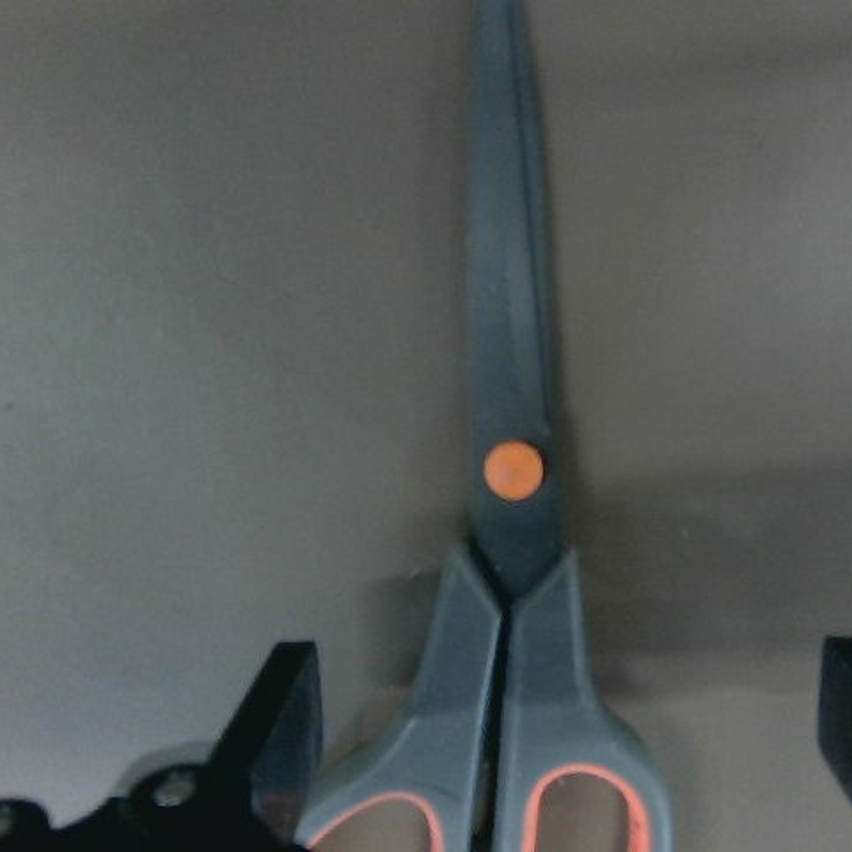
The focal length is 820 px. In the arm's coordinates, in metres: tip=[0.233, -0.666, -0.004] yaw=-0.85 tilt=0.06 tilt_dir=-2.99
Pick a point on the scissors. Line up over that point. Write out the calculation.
Scissors: pixel (504, 710)
Spot straight below the gripper: (564, 722)
Gap right in the picture ≈ -0.012 m
Gap up in the picture ≈ 0.009 m
Picture right, in the arm's axes = (cos(yaw), sin(yaw)) = (cos(-0.85), sin(-0.85)) = (0.660, -0.751)
Picture up, in the arm's axes = (-sin(yaw), cos(yaw)) = (0.751, 0.660)
Move = gap right · picture right + gap up · picture up = -0.012 · (0.660, -0.751) + 0.009 · (0.751, 0.660) = (-0.001, 0.015) m
New position = tip + move = (0.233, -0.666) + (-0.001, 0.015) = (0.232, -0.651) m
Length of the move = √((-0.001)² + 0.015²) = 0.015 m
Lined up to begin with (within 0.02 m)? 0.015 < 0.02, so yes
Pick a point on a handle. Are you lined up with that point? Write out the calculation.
Handle: pixel (560, 732)
Spot straight below the gripper: (564, 722)
Gap right in the picture ≈ -0.002 m
Gap up in the picture ≈ 0.007 m
Picture right, in the arm's axes = (cos(yaw), sin(yaw)) = (cos(-0.85), sin(-0.85)) = (0.660, -0.751)
Picture up, in the arm's axes = (-sin(yaw), cos(yaw)) = (0.751, 0.660)
Move = gap right · picture right + gap up · picture up = -0.002 · (0.660, -0.751) + 0.007 · (0.751, 0.660) = (0.004, 0.006) m
New position = tip + move = (0.233, -0.666) + (0.004, 0.006) = (0.237, -0.660) m
Length of the move = √(0.004² + 0.006²) = 0.007 m
Lined up (within 0.02 m)? 0.007 < 0.02, so yes
